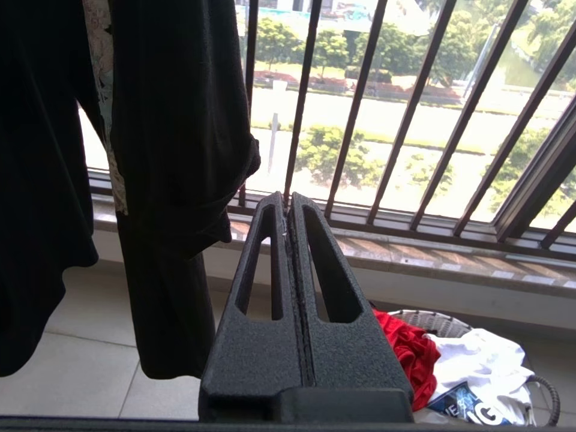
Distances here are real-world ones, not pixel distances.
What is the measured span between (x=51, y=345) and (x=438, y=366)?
1.063 m

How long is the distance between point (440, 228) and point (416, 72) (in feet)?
1.582

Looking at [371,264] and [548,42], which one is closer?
[548,42]

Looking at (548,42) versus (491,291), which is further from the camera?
(491,291)

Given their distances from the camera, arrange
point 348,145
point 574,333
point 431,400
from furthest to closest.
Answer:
point 574,333 > point 348,145 > point 431,400

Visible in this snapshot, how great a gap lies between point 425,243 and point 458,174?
0.219m

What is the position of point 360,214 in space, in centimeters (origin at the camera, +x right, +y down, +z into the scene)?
(21.2, -0.4, 118.3)

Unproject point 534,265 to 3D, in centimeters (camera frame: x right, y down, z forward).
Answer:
(71.8, 14.6, 120.0)

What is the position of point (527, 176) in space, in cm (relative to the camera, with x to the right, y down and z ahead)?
(64.5, -10.6, 111.6)

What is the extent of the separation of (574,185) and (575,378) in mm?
610

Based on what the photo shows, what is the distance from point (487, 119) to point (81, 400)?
128.1 cm

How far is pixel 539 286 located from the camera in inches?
45.69

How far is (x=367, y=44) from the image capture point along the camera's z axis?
0.852 m

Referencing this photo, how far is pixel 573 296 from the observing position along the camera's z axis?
1.176 meters

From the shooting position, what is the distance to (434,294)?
123.5 cm

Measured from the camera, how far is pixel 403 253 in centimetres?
117.4

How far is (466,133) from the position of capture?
1016 mm

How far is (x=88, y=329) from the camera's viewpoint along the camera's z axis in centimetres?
115.0

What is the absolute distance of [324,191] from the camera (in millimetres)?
1168

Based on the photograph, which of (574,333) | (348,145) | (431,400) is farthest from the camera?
(574,333)

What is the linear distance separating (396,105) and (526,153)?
1.262ft

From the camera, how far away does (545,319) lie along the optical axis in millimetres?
1276
